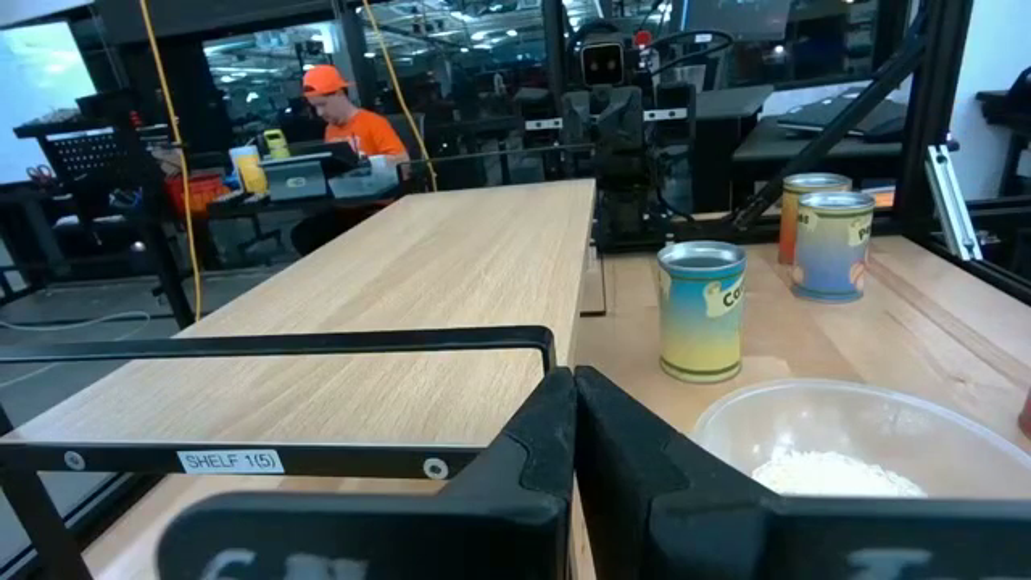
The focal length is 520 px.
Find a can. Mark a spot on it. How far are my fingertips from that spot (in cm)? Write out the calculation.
Where the fingertips would meet: pixel (568, 386), depth ≈ 11.0 cm
Can: pixel (699, 265), depth ≈ 39.9 cm
Forward = object depth − fingertip depth = 39.9 − 11.0 = 28.9 cm
Right of the fingertips ≈ 12.8 cm
Down from the fingertips ≈ -4.2 cm
Straight-line distance = √(forward² + right² + down²) = √(28.9² + 12.8² + (-4.2)²) = 31.9 cm
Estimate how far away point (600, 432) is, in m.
0.079
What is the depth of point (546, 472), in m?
0.063
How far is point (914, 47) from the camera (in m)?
0.592
